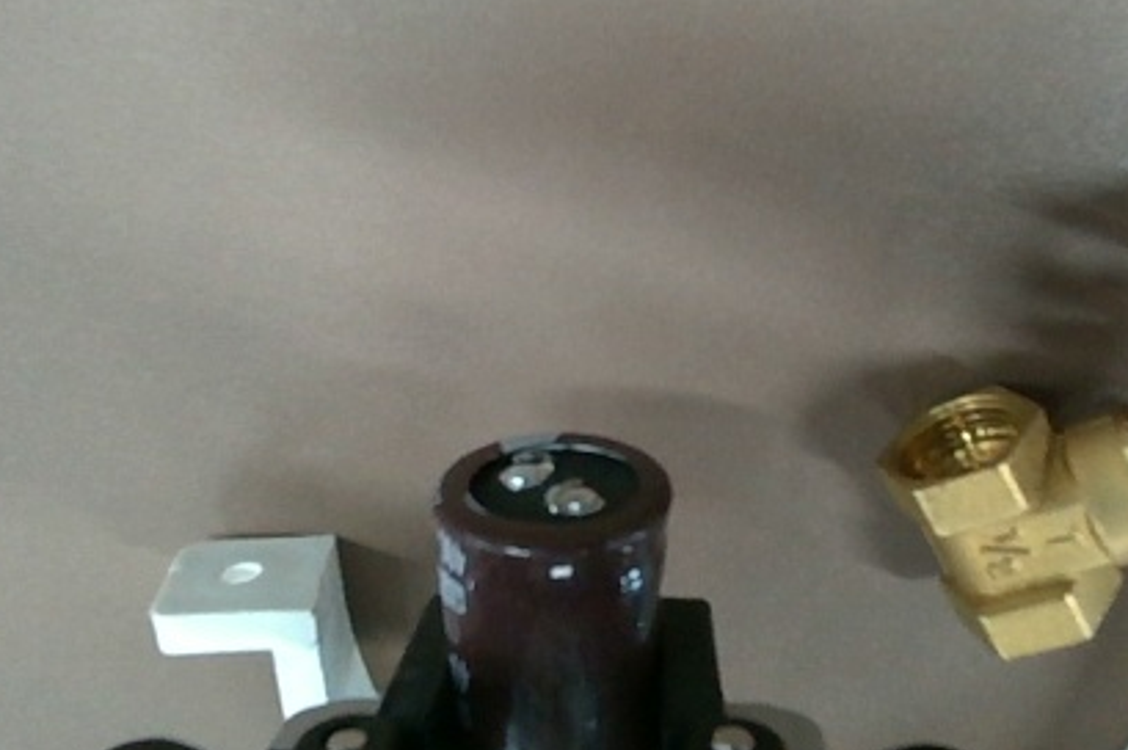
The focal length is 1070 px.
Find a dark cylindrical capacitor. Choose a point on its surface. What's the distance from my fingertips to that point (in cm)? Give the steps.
Where the fingertips would meet: at (565, 697), depth ≈ 16.4 cm
Dark cylindrical capacitor: at (550, 682), depth ≈ 12.7 cm
Forward = object depth - fingertip depth = 12.7 - 16.4 = -3.7 cm
Right of the fingertips ≈ 0.1 cm
Down from the fingertips ≈ -1.6 cm
Total distance = sqrt(forward^2 + right^2 + down^2) = sqrt((-3.7)^2 + 0.1^2 + (-1.6)^2) = 4.0 cm
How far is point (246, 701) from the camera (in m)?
0.196
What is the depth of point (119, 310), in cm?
17.3
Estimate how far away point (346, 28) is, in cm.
15.9
